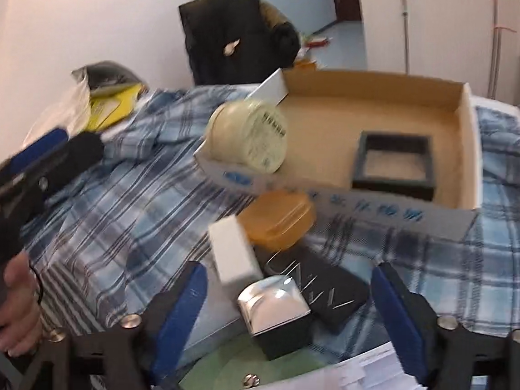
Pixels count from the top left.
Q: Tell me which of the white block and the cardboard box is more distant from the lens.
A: The cardboard box.
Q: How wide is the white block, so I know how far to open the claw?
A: 2.4 centimetres.
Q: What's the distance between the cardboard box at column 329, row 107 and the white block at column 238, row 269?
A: 24.3 centimetres.
